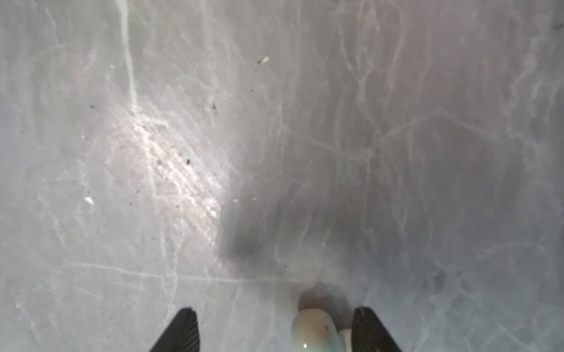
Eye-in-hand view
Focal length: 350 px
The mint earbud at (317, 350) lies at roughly 11.2 cm from the camera.
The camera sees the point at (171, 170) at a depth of 10.4 cm.
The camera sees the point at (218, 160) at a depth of 10.2 cm.
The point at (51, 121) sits 10.0 cm from the camera.
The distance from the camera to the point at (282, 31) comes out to 8.6 cm.
